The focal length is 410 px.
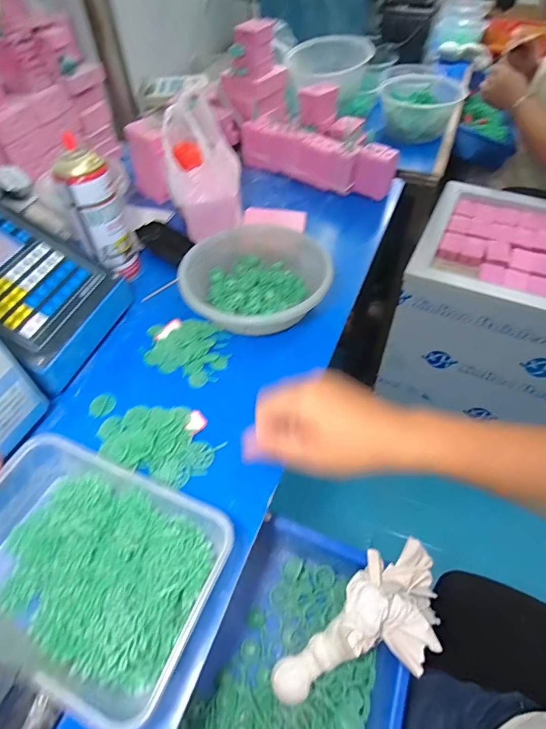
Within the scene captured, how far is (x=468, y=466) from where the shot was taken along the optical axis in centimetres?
29.1

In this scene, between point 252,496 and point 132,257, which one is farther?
point 132,257

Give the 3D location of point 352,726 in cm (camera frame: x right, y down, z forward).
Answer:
(7.5, 34.1, 38.4)

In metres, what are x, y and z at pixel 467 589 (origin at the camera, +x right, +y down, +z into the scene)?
(0.269, 0.312, 0.564)

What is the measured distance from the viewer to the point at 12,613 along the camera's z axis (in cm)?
32.5

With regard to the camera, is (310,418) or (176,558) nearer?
(310,418)

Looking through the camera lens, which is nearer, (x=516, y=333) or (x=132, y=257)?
(x=132, y=257)

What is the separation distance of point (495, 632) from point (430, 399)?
575 mm

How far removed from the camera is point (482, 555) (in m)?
1.003

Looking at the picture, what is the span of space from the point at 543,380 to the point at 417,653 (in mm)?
669

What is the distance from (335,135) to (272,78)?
0.165 metres

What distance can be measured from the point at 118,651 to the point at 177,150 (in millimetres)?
606

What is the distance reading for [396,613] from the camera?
40.3 centimetres

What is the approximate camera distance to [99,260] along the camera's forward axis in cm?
54.7

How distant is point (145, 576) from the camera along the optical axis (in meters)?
0.324

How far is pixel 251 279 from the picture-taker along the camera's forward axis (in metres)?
0.552

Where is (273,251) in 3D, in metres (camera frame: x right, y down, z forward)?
(0.001, -0.159, 0.572)

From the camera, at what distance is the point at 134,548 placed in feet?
1.103

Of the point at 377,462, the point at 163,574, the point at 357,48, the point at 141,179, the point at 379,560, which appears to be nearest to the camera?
the point at 377,462

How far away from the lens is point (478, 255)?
34.40 inches

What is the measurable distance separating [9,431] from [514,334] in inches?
33.39

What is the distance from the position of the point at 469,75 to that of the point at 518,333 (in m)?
0.789

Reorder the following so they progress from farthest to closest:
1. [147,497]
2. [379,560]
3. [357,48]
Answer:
[357,48] → [379,560] → [147,497]
